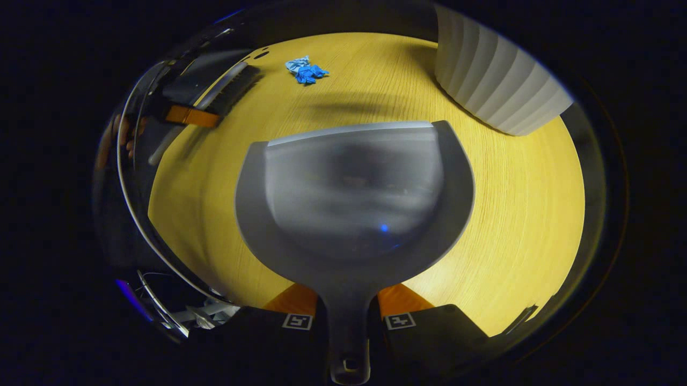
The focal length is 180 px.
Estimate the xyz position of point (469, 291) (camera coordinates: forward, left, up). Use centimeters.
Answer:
(12.0, -13.5, -11.6)

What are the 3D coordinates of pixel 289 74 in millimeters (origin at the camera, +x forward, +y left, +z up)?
(215, 98, 247)

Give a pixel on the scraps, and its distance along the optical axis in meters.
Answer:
(307, 71), 0.182 meters

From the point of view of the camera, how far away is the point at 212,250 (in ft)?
0.591

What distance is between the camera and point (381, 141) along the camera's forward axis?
0.158 metres

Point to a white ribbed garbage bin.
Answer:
(496, 86)

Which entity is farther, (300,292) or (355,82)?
(355,82)

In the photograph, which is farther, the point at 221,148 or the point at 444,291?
the point at 221,148

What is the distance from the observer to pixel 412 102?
17.1 centimetres

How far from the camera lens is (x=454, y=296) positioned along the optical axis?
12.3 cm

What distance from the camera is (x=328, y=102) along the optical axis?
18.8 centimetres

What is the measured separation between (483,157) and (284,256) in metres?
0.237

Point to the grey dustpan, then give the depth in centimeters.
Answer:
(354, 198), 16.0 centimeters

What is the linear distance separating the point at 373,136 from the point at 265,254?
15.7 centimetres

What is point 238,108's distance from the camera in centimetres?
21.8

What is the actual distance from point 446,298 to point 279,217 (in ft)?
0.661

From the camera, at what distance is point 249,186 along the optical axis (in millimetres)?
153

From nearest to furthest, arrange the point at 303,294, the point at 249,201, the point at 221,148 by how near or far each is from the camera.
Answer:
the point at 303,294
the point at 249,201
the point at 221,148

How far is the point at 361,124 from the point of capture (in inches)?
6.24

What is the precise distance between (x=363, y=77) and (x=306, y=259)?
0.271 meters
